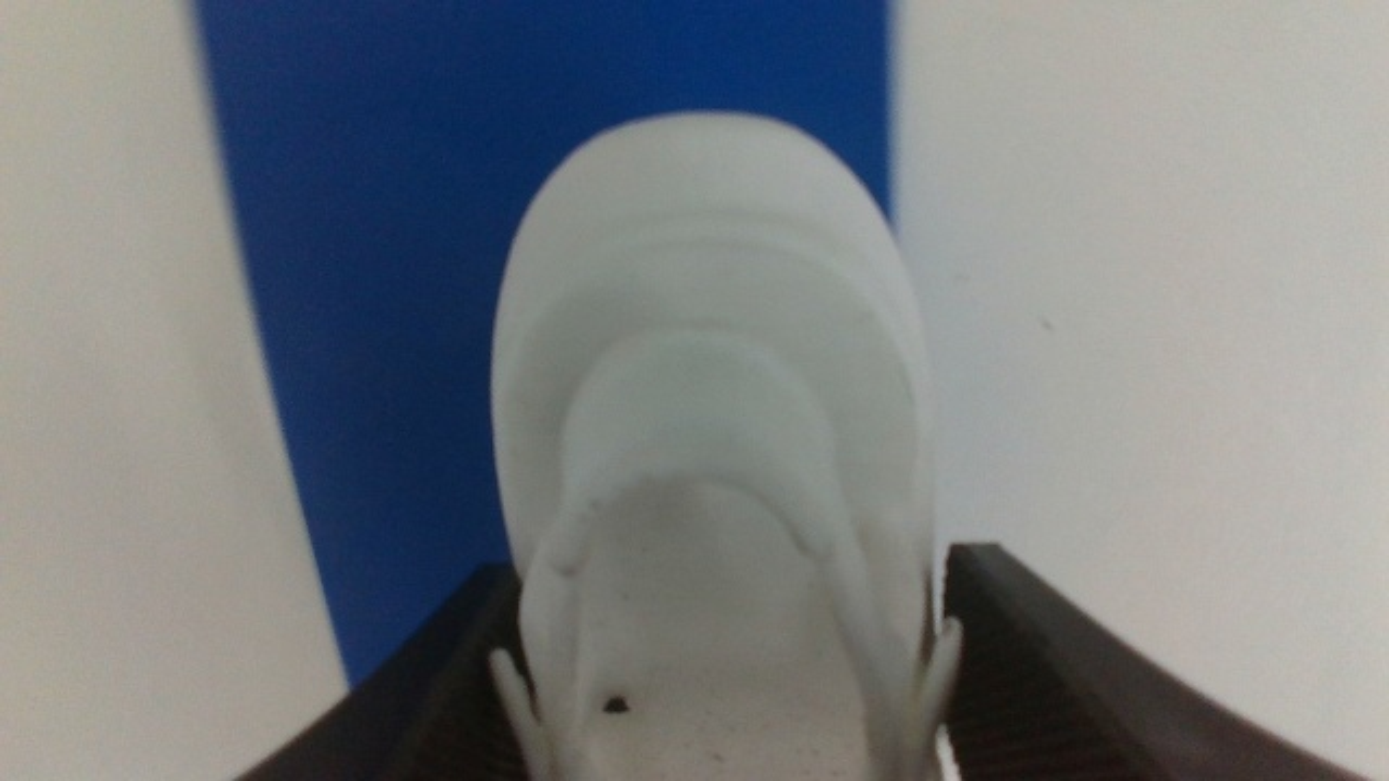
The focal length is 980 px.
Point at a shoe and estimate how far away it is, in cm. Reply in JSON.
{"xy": [706, 391], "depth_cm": 11.6}
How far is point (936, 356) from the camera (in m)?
0.173
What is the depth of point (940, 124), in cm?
15.9
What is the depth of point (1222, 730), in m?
0.075
